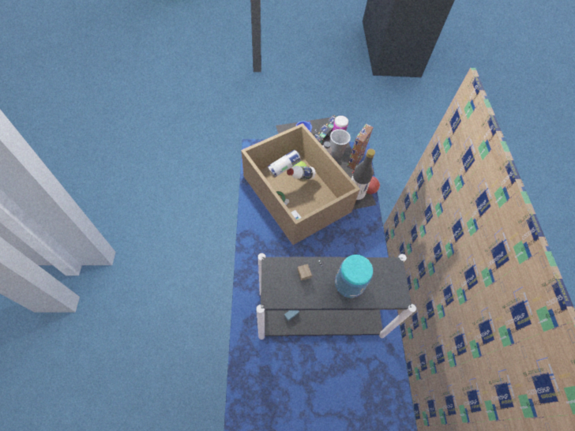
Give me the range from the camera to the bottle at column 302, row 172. The distance between the lens and the bottle at column 302, row 172 is 1.53 m.
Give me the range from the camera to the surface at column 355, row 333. The distance between the lens and the surface at column 355, row 333 is 1.30 m.
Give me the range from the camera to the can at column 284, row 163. The distance between the lens and the can at column 284, row 163 is 1.47 m.
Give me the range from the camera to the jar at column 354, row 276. The distance between the lens and the jar at column 354, row 276 is 0.96 m.
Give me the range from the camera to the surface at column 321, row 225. The distance between the lens and the surface at column 321, row 225 is 1.49 m.
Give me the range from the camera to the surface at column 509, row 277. The distance between the lens and the surface at column 509, row 277 is 1.19 m.
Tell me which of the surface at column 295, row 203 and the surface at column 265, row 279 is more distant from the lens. Between the surface at column 295, row 203 and the surface at column 265, row 279, the object deeper in the scene is the surface at column 295, row 203.
